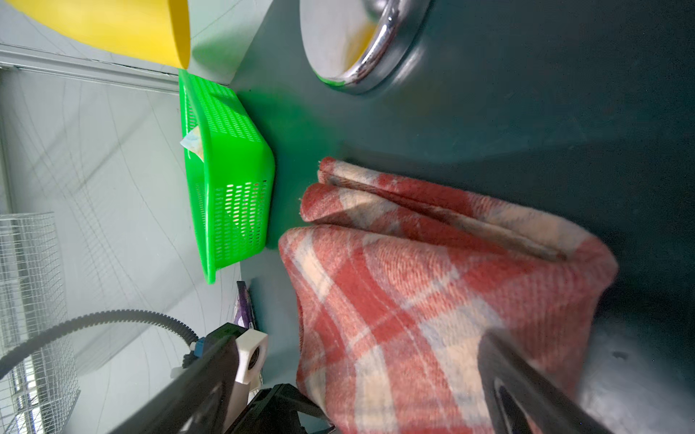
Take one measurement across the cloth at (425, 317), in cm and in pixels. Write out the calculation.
Physical size ~ 18.9 cm
Edges: (292, 285), (583, 355)
Size in pixels = sqrt((583 - 292)**2 + (355 - 285)**2) = 299 px
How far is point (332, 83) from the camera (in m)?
0.20
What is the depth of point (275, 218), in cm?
39.7
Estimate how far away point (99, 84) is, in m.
0.53
